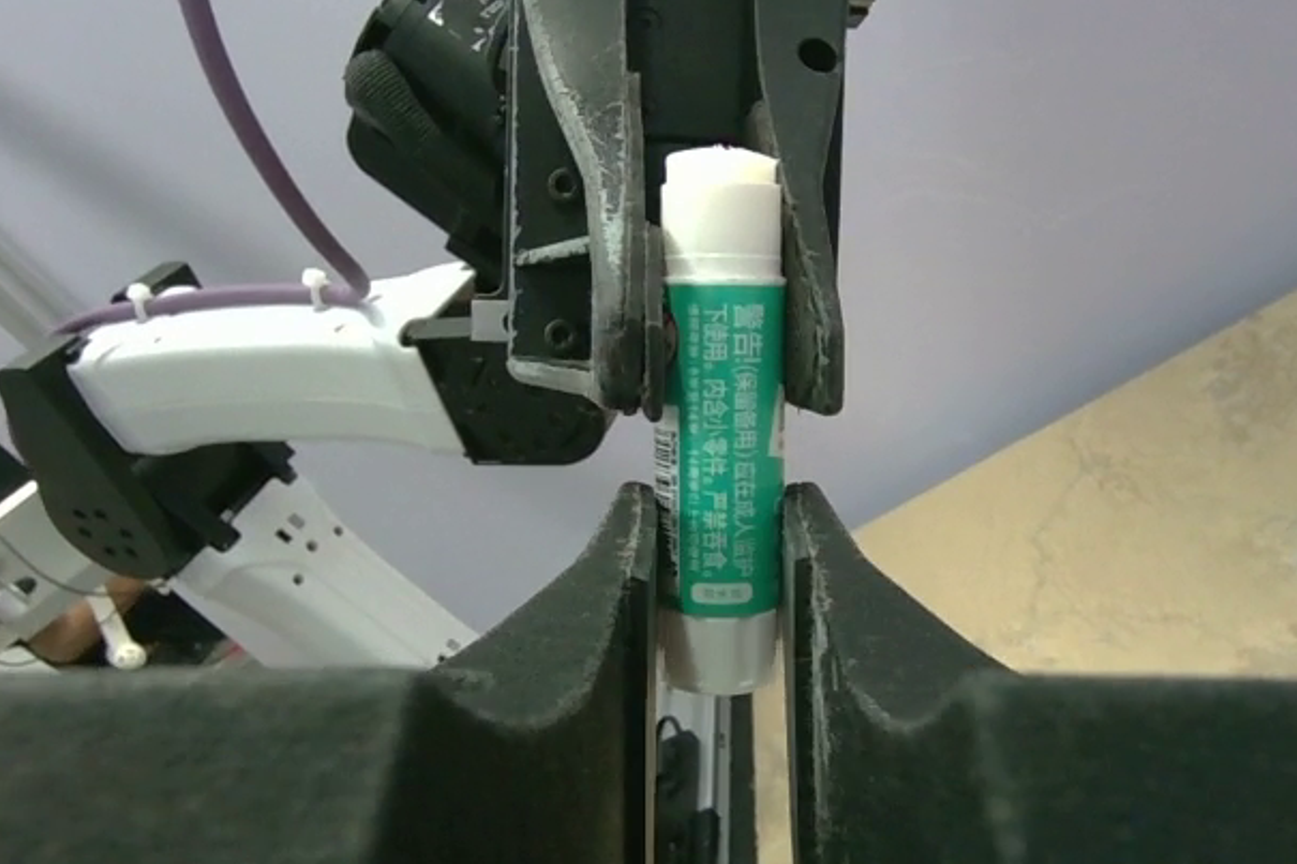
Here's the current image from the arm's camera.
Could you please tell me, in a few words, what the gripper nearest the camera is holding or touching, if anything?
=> A green and white glue stick
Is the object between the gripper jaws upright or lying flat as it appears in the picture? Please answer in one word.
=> Upright
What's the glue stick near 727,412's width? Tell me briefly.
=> 0.6 inches
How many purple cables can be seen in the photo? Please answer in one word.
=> One
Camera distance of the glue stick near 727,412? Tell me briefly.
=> Estimated at 5.2 inches.
